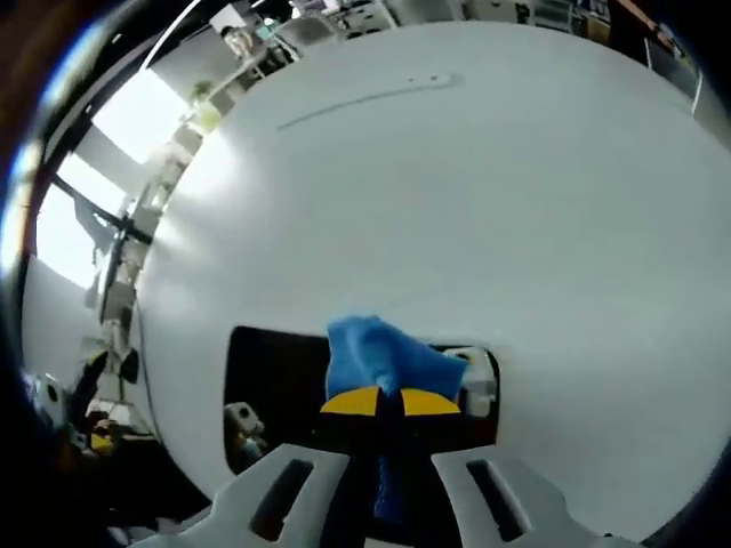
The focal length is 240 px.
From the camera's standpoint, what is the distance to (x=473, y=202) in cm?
17.1

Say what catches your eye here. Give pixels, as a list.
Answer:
- mirror [274, 377]

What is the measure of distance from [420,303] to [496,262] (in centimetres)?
6.0

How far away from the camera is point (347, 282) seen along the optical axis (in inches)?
7.19

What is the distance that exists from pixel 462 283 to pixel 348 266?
0.283ft

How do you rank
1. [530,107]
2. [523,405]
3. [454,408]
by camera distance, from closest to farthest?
1. [454,408]
2. [523,405]
3. [530,107]

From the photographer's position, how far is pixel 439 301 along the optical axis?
0.509ft

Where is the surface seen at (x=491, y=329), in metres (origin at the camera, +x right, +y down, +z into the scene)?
(0.071, 0.031, 0.138)

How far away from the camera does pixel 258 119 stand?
0.410 meters

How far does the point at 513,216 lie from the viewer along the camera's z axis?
15.7 cm

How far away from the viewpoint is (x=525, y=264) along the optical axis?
5.63 inches

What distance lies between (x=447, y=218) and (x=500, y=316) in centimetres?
8.2

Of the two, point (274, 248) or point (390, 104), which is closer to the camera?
point (274, 248)

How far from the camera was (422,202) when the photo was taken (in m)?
0.186

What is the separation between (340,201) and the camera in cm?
21.5

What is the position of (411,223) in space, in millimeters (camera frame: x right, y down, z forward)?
(26, -44, 182)

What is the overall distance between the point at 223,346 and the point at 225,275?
83 millimetres

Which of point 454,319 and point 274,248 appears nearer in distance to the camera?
point 454,319
